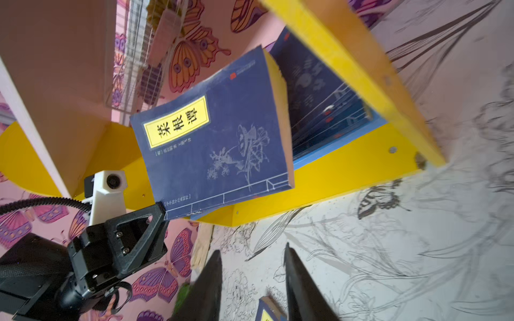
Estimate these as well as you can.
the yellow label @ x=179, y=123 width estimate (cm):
3.0
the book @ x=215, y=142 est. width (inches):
5.1
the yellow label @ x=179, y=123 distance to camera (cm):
21.3
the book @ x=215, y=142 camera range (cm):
19.2
